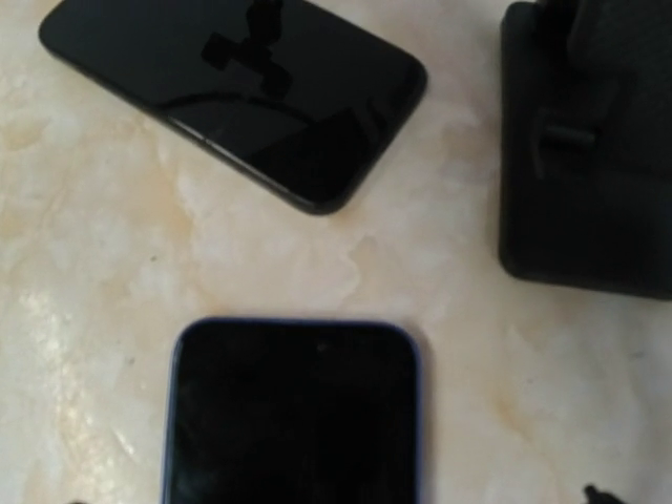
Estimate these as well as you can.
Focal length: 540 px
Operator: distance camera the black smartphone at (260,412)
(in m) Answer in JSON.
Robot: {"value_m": 0.144}
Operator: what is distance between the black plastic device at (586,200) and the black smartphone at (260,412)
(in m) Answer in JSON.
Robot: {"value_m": 0.123}
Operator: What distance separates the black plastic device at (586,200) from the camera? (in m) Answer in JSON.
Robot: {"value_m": 0.166}
